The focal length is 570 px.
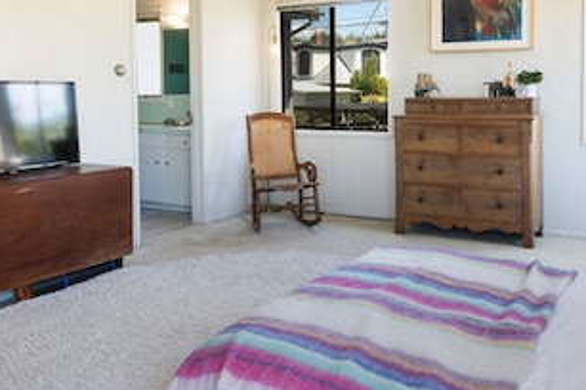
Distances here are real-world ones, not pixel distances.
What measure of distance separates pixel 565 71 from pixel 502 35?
2.02 ft

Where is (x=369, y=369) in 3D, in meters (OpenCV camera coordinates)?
(0.23, 0.48, 1.67)

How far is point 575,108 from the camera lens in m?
4.45

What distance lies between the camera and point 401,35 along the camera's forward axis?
5.16 m

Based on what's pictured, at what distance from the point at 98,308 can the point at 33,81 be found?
1.64 meters

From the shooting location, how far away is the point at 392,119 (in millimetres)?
5379

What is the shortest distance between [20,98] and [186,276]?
1610mm

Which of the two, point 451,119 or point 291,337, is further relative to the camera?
point 451,119

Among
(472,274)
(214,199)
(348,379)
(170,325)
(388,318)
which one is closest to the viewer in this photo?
(348,379)

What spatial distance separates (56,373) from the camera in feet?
9.33

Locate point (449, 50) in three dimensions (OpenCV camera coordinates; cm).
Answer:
(143, -131, 491)

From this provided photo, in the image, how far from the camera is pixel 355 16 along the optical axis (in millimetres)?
5511

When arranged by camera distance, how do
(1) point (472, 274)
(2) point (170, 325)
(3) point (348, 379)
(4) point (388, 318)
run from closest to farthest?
(3) point (348, 379) < (4) point (388, 318) < (1) point (472, 274) < (2) point (170, 325)

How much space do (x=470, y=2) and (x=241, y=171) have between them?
284cm

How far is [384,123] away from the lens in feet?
18.1

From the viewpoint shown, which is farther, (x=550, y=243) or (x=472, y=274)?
(x=550, y=243)

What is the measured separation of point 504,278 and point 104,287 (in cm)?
265

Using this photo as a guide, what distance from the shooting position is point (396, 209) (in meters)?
5.05

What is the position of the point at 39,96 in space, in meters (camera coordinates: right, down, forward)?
(-1.70, -0.69, 4.04)

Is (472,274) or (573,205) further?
(573,205)

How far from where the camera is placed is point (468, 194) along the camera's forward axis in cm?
458

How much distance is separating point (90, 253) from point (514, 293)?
2.85m

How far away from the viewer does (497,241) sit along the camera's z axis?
182 inches
